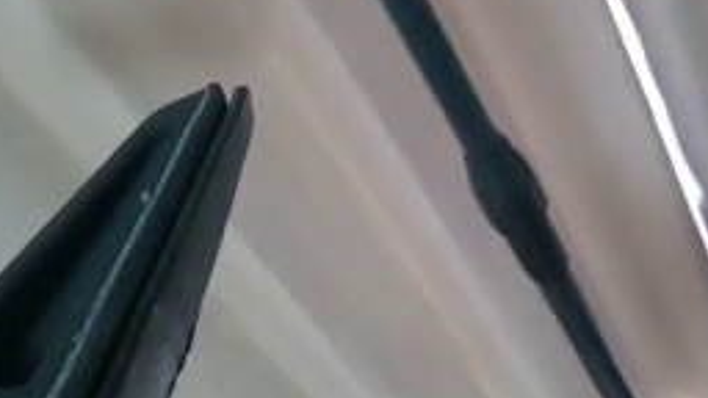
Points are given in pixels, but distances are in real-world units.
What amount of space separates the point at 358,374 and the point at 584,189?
31.0cm

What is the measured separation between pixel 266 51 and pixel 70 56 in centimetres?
13.7

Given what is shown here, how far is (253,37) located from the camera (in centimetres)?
65.6

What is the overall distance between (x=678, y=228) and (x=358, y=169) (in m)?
0.302

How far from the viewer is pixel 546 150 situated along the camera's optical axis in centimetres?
73.6

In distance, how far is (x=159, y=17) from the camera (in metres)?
0.647

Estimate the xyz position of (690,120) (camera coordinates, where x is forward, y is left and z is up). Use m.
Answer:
(0.717, -0.281, 0.066)

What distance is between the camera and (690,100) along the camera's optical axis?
0.705 meters

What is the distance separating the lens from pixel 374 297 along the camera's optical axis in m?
0.845

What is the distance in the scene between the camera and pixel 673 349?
910mm

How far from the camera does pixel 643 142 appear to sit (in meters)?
0.725

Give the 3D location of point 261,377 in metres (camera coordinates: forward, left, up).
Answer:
(0.920, 0.087, -0.174)

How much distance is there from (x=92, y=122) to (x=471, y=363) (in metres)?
0.438

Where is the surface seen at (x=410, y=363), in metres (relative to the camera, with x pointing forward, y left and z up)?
(0.913, -0.059, -0.164)

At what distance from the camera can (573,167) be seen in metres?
0.745

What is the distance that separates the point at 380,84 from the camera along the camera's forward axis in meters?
0.699

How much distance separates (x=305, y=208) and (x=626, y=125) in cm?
27.6

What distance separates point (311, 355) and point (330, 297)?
83 mm
